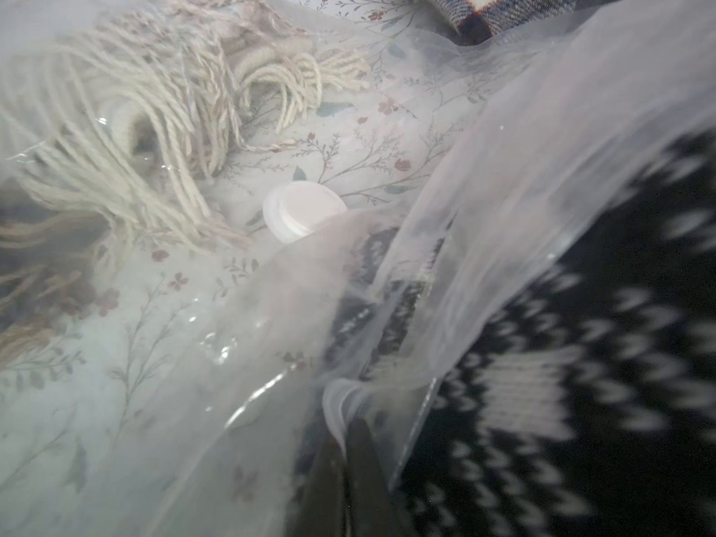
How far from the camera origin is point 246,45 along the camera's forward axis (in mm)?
203

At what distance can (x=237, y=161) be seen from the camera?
0.22 m

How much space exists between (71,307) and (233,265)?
0.322 feet

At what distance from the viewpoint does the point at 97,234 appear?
7.39 inches

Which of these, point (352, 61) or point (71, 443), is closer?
point (71, 443)

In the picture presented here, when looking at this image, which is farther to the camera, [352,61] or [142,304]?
[352,61]

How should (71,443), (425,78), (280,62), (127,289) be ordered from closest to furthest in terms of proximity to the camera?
1. (71,443)
2. (127,289)
3. (280,62)
4. (425,78)

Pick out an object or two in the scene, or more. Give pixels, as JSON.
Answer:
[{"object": "vacuum bag", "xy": [500, 186]}]

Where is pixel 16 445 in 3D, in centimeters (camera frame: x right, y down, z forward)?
(-17.0, 8.3, 14.7)

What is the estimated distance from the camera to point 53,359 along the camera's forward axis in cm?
16.4

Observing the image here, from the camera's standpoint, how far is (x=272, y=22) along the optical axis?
0.698 ft

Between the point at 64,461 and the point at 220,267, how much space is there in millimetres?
111

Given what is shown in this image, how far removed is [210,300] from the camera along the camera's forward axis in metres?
0.17

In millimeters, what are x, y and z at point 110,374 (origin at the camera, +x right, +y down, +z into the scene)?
(-131, 53, 158)

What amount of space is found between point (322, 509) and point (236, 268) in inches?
5.44

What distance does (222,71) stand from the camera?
0.18m

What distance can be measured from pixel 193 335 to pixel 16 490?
0.10 meters

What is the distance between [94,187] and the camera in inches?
6.30
